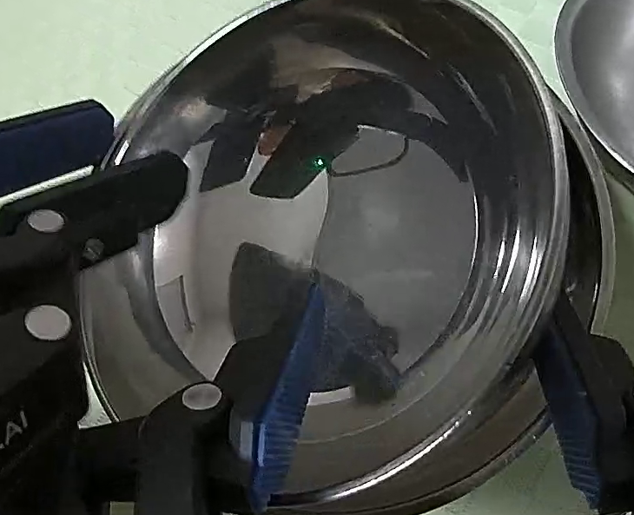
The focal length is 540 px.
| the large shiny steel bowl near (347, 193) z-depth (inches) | 5.9 |
